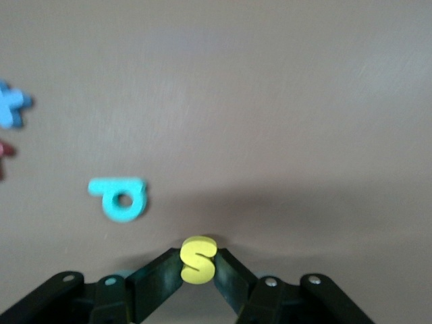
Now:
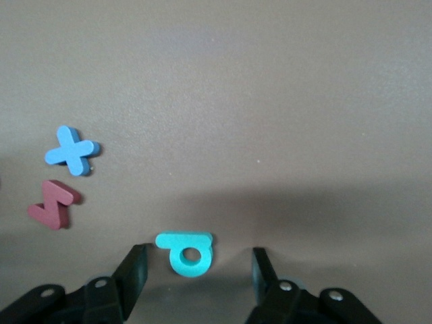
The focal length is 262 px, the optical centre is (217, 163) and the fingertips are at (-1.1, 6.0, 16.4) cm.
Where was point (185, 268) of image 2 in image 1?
[116, 212]
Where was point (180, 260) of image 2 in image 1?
[112, 205]
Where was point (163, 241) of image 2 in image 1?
[96, 186]
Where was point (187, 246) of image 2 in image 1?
[119, 190]
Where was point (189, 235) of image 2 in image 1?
[122, 180]
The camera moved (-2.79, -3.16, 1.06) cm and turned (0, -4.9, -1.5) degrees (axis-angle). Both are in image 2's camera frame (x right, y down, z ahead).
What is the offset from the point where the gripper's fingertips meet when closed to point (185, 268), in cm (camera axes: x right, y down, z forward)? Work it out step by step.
Same point in image 1: (116, 212)
Lens distortion: small
With the camera's turn undone = (116, 212) rotated by (0, 4.9, 1.5) degrees = (140, 208)
Disparity in y = 208 − 268 = -60 px
Pixels from centre = 208 − 163 = 45 px
Depth = (focal length × move down − pixels from centre × move ahead) / disparity = (262 × (-3.16) − 45 × 1.06) / (-60) = (-827.92 − 47.7) / (-60) = -875.62 / (-60) = 14.6 cm
Right of the camera = (x − centre x) × depth / focal length = (185 − 217) × 14.6 / 262 = -1.8 cm
Down from the camera = (y − centre y) × depth / focal length = (268 − 163) × 14.6 / 262 = 5.9 cm
Offset = (right, down, depth) − fingertips = (-1.8, 5.9, 14.6) − (-1.1, 6.0, 16.4) = (-0.7, -0.1, -1.8) cm
Between the fingers? yes
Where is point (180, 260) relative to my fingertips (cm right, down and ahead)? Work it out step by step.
Same point in image 1: (112, 205)
Lens distortion: small
With the camera's turn undone = (112, 205) rotated by (0, 4.9, 1.5) degrees = (136, 201)
Disparity in y = 201 − 260 = -59 px
Pixels from centre = 201 − 163 = 38 px
Depth = (focal length × move down − pixels from centre × move ahead) / disparity = (262 × (-3.16) − 38 × 1.06) / (-59) = (-827.92 − 40.28) / (-59) = -868.2 / (-59) = 14.7 cm
Right of the camera = (x − centre x) × depth / focal length = (180 − 217) × 14.7 / 262 = -2.1 cm
Down from the camera = (y − centre y) × depth / focal length = (260 − 163) × 14.7 / 262 = 5.4 cm
Offset = (right, down, depth) − fingertips = (-2.1, 5.4, 14.7) − (-1.1, 6.0, 16.4) = (-1.0, -0.6, -1.7) cm
Between the fingers? yes
